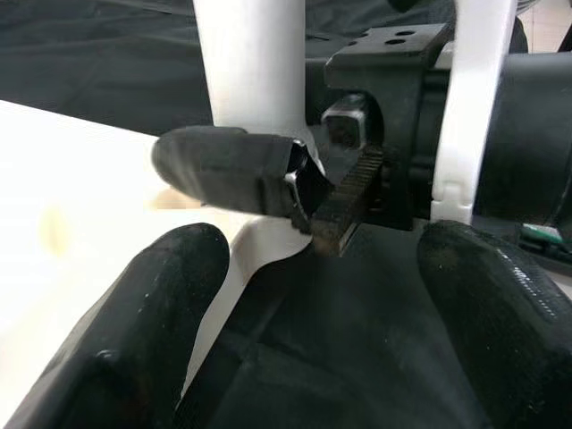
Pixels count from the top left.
Give the depth of the point at <330, 136> relative to the camera.
(A) 2.3 in (B) 4.2 in
(B) 4.2 in
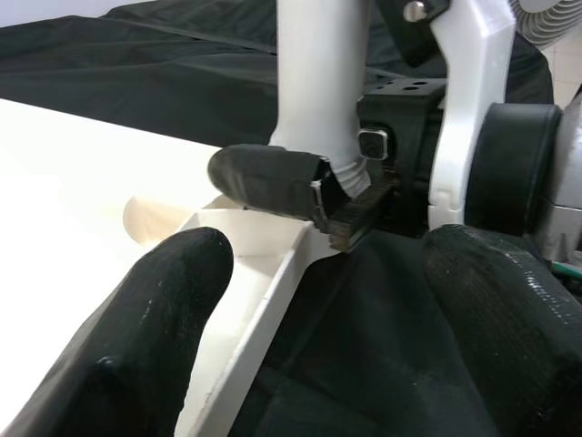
Give the depth of the point at <357, 212> relative to the camera.
(A) 9.0 in (B) 4.9 in (C) 16.6 in
(B) 4.9 in
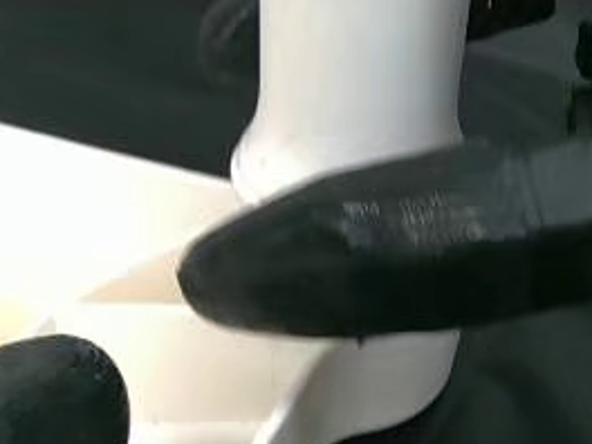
Give the depth of the point at <321, 234> relative to the camera.
(A) 10.6 in (B) 2.4 in (C) 22.4 in (D) 5.0 in
(D) 5.0 in
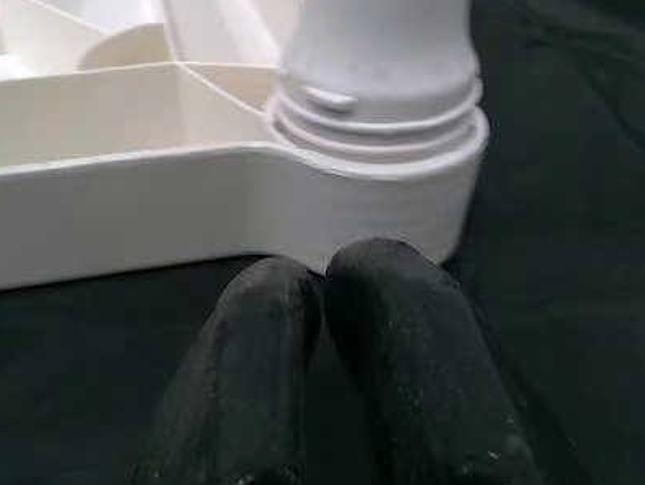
Give the depth of the point at <282, 454> relative to the camera.
(A) 2.3 in (B) 1.6 in (C) 3.3 in (D) 1.1 in
(A) 2.3 in
